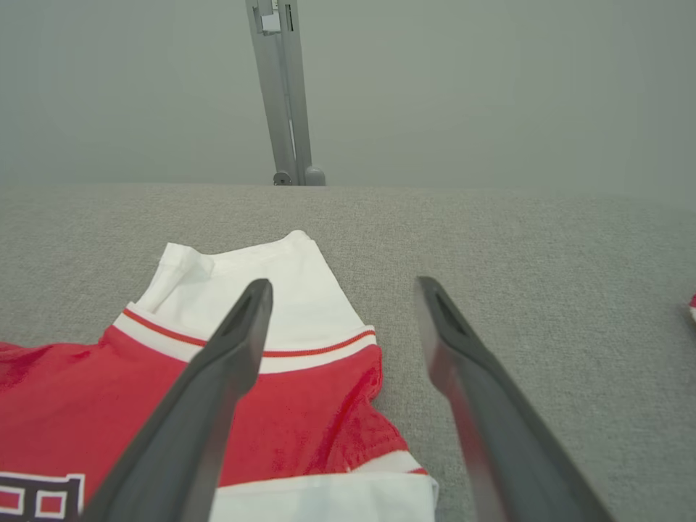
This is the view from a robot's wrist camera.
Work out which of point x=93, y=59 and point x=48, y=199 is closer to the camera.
Closer: point x=48, y=199
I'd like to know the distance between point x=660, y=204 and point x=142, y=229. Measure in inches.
roughly 20.2in
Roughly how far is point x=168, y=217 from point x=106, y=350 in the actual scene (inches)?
The distance is about 6.6in.
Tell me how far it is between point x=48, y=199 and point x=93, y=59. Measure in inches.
The distance is about 14.3in.
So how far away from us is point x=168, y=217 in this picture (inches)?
13.2in from the camera.
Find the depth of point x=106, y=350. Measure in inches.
I'd estimate 8.0in.
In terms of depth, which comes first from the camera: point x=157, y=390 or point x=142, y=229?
Point x=157, y=390 is closer to the camera.
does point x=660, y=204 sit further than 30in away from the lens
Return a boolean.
False
